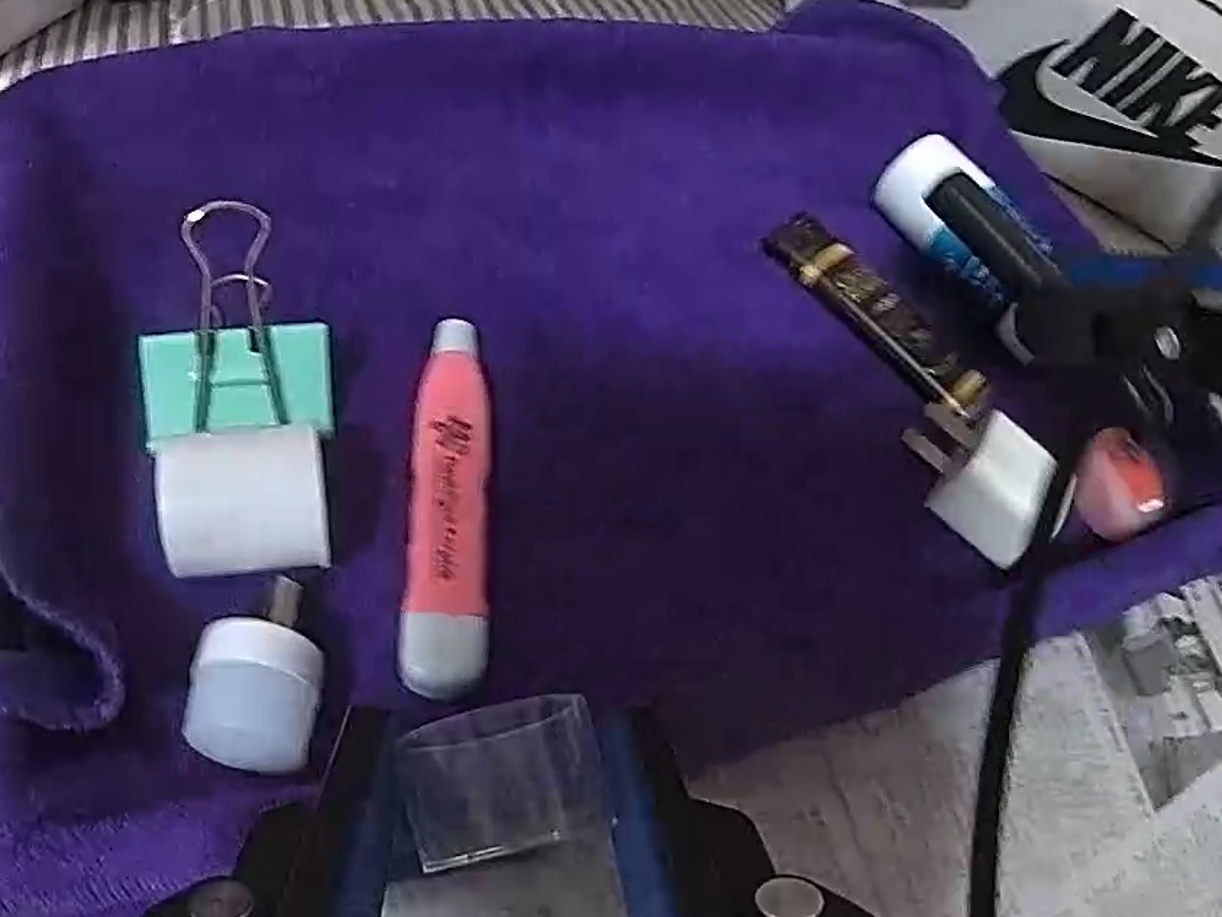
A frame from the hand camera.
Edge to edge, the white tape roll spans three centimetres.
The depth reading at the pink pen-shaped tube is seventeen centimetres.
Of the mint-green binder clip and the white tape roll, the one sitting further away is the mint-green binder clip.
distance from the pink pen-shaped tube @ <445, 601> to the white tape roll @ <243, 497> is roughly four centimetres
